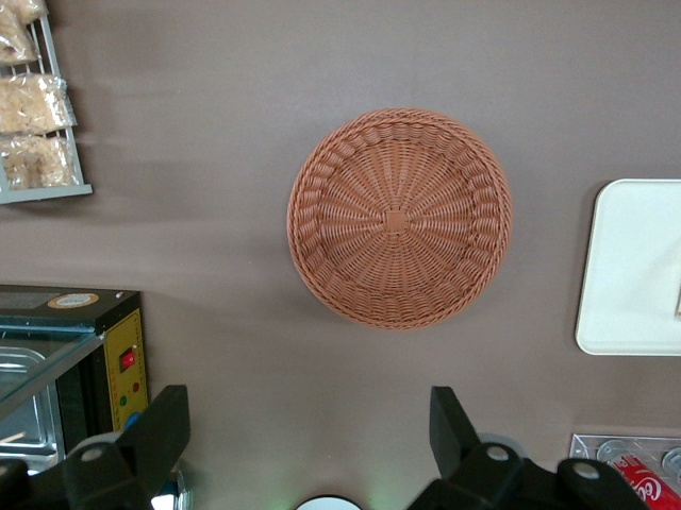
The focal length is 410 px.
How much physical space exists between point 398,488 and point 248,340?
14.41 inches

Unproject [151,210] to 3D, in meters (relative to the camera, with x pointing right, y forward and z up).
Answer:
(-0.279, 0.598, 0.072)

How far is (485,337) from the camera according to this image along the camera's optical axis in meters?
0.634

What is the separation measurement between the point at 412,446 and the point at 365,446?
0.256 ft

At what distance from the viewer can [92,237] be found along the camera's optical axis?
0.610 meters

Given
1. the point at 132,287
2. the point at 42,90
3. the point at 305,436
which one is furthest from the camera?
the point at 305,436

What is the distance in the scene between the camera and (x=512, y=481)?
0.094 m

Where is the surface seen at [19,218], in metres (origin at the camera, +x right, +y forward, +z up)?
(-0.478, 0.605, 0.062)

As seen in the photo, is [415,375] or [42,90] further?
[415,375]

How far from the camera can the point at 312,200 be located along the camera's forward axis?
0.558m

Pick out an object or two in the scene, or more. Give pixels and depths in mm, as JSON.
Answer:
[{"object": "tray", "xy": [634, 267], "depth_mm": 601}, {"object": "basket", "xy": [398, 219], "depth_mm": 581}]

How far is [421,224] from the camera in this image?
22.89 inches

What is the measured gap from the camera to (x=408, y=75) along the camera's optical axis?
1.790ft

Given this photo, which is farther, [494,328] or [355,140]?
[494,328]

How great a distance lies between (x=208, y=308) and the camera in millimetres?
633

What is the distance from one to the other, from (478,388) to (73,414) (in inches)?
22.75

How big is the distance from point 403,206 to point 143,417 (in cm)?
49.1

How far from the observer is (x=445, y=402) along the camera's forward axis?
13.2 centimetres
